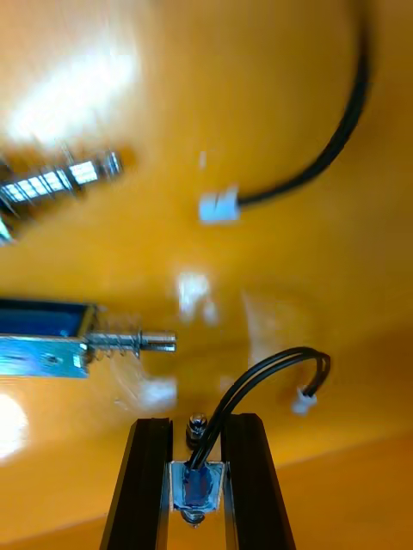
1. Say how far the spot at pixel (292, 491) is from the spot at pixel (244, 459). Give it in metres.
0.064 metres.
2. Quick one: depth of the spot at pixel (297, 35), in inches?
2.4 inches.
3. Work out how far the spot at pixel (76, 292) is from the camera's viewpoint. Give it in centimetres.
8.9 centimetres.
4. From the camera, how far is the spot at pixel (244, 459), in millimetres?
84 millimetres.
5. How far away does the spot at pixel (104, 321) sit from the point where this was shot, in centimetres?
9.4 centimetres.
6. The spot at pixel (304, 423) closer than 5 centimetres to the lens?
Nope.
